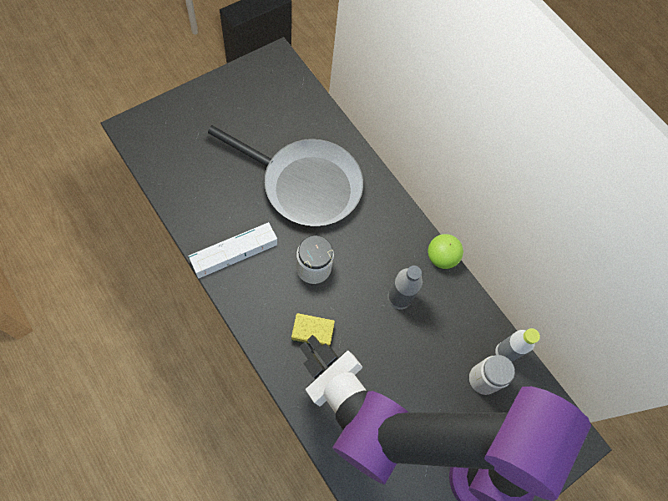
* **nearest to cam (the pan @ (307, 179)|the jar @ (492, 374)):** The jar.
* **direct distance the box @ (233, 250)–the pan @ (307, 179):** 0.9 ft.
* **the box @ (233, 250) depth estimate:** 4.4 ft.
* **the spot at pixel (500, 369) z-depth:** 3.9 ft.
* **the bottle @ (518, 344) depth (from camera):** 4.0 ft.
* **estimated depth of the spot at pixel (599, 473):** 6.5 ft.
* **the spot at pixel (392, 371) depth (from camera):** 4.2 ft.
